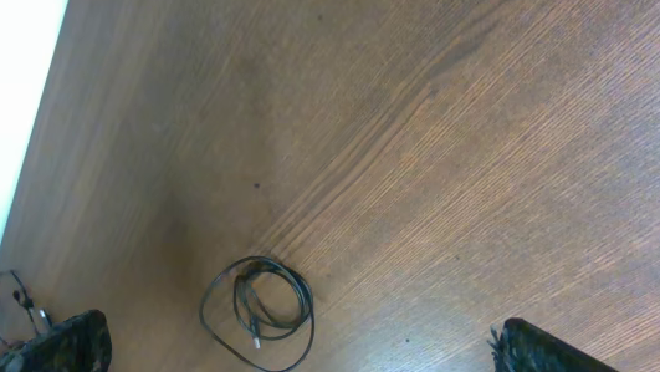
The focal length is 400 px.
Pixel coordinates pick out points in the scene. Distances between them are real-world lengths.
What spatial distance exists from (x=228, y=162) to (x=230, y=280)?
146mm

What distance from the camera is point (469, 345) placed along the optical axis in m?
0.372

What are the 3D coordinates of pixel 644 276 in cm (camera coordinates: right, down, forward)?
(22.7, 6.6, 30.3)

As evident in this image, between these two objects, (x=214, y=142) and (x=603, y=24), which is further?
(x=214, y=142)

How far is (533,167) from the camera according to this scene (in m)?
0.314

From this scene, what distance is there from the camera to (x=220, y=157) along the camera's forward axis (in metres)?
0.439

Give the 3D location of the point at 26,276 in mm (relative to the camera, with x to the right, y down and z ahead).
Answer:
(-552, 165, 696)

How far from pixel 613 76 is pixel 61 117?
62.5 cm

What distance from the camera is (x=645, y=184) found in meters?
0.289

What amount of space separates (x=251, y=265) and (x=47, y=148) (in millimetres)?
381

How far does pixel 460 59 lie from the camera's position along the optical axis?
12.45 inches

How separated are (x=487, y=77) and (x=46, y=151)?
60.6cm

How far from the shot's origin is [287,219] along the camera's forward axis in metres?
0.421

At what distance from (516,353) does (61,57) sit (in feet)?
2.019

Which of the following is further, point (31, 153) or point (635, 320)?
point (31, 153)

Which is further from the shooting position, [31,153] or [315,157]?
[31,153]

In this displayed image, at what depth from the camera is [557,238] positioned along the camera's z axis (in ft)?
1.049

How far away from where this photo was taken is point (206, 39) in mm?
409

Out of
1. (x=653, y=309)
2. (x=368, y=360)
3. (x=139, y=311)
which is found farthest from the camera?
(x=139, y=311)

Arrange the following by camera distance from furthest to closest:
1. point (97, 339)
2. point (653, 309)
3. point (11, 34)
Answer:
1. point (11, 34)
2. point (653, 309)
3. point (97, 339)

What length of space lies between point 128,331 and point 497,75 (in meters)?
0.603

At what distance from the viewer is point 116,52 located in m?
0.468

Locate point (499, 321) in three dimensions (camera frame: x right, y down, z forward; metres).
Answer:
(0.145, 0.117, 0.355)
